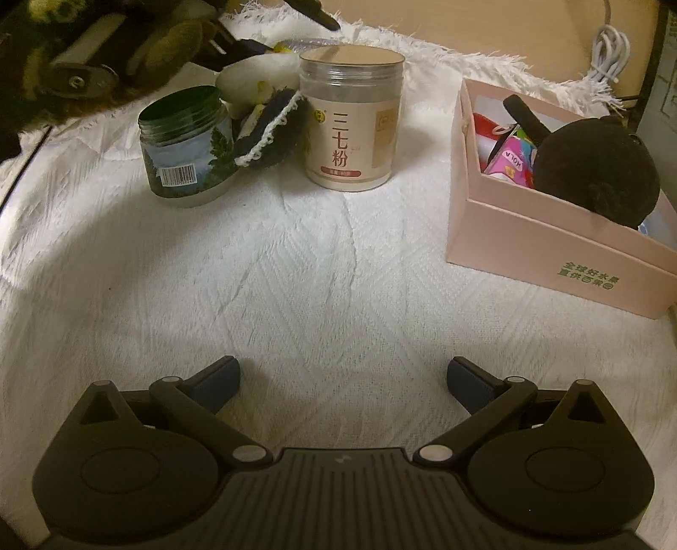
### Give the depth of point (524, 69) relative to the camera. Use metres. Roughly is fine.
0.27 m

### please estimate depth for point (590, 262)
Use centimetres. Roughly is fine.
14 cm

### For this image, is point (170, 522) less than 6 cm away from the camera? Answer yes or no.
Yes

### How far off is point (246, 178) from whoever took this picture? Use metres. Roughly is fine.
0.24 m

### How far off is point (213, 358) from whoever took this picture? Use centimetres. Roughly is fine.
14 cm

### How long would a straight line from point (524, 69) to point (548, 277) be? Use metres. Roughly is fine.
0.28 m

